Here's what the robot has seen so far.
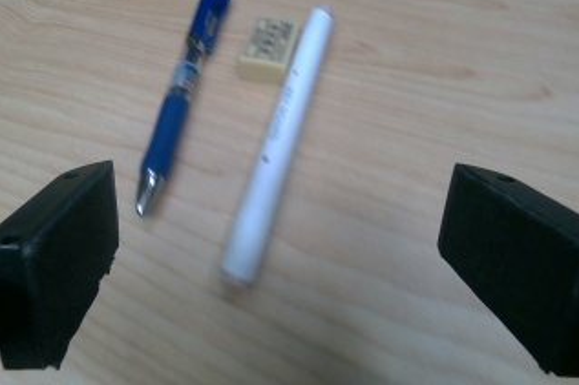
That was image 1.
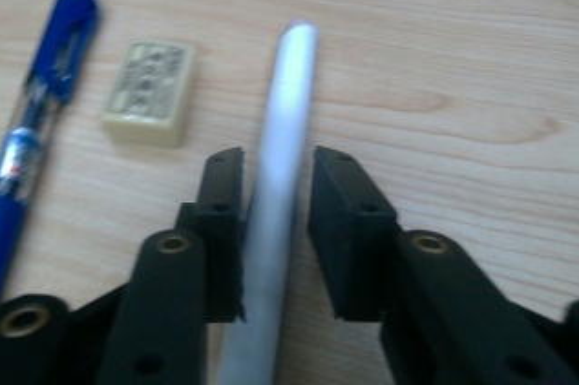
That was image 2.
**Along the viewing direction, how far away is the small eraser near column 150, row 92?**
approx. 118 mm

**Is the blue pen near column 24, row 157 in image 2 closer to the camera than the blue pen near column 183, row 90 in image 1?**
yes

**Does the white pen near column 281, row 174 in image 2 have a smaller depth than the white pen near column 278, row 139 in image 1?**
yes

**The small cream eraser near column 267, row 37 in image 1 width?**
approx. 21 mm

